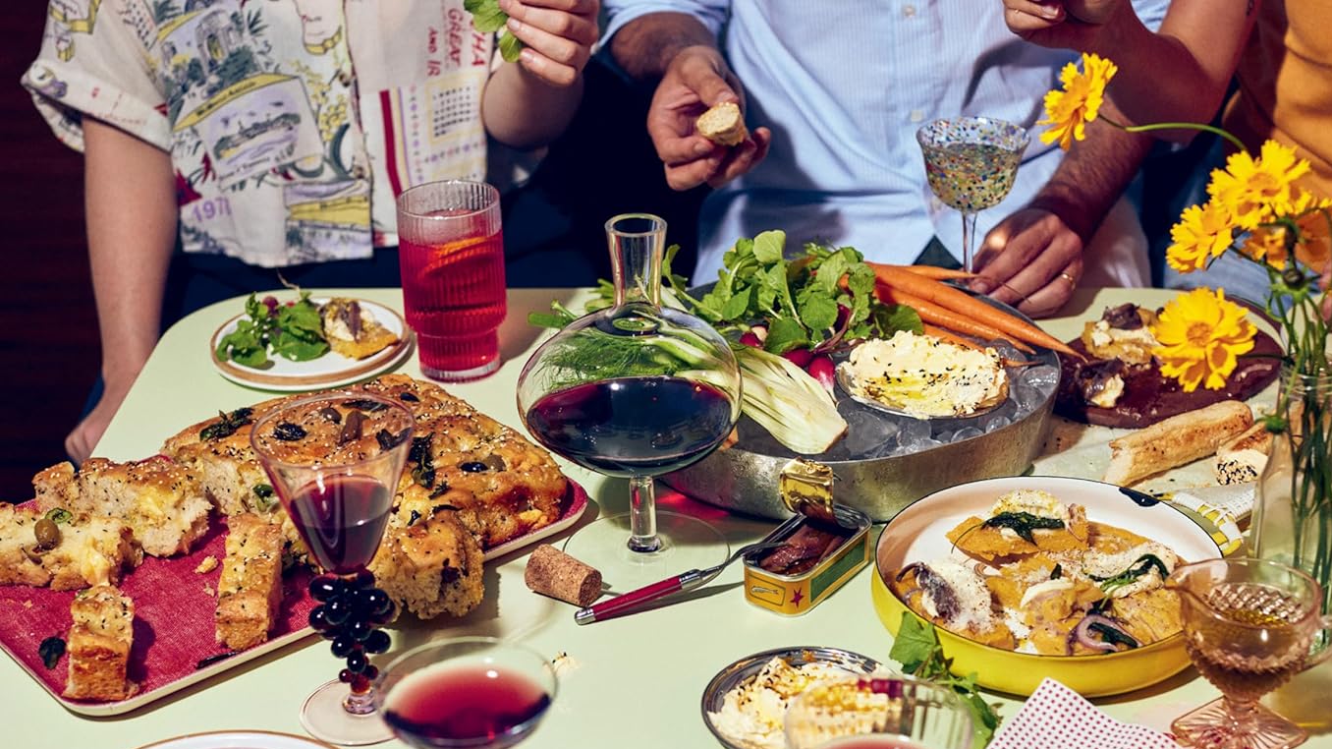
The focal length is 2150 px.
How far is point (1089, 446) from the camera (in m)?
1.836
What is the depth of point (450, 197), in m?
1.965
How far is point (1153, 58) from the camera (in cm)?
215.5
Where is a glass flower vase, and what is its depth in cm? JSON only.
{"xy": [1305, 478], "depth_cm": 148.3}
